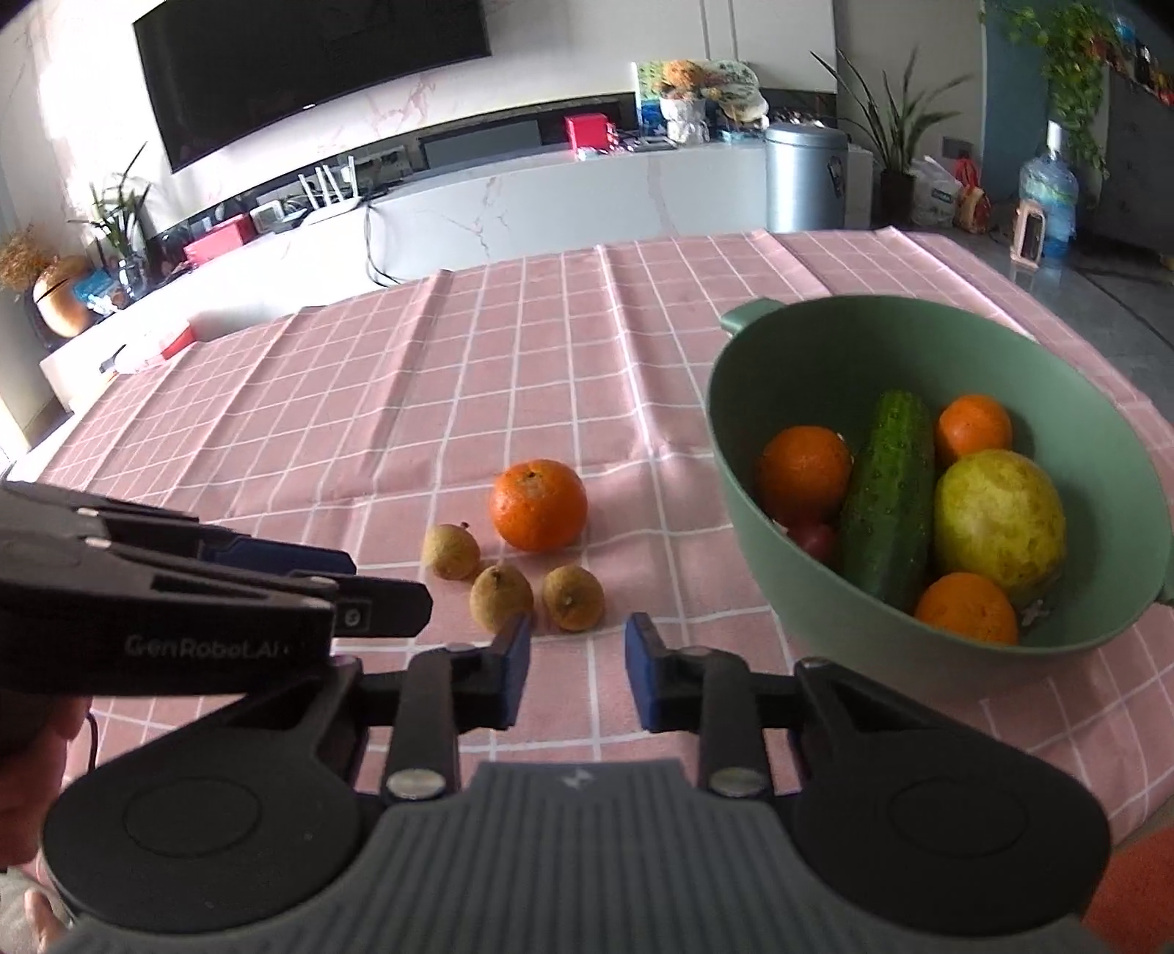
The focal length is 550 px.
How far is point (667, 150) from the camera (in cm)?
142.3
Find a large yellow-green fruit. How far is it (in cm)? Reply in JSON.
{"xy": [996, 505], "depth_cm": 16.1}
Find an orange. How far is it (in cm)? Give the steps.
Position in the image: (540, 498)
Endpoints: (489, 505), (587, 505)
Apparent span = 587 − 489 = 98 px
Real span ≈ 4.3 cm
Depth = focal length × real span ÷ apparent span = 550 × 4.3 ÷ 98 = 24.1 cm
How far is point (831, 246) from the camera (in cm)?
48.5
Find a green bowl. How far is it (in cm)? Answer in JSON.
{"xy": [808, 362], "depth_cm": 23.7}
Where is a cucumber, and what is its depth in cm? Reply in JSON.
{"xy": [886, 518], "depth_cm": 17.6}
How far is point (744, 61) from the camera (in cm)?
138.0
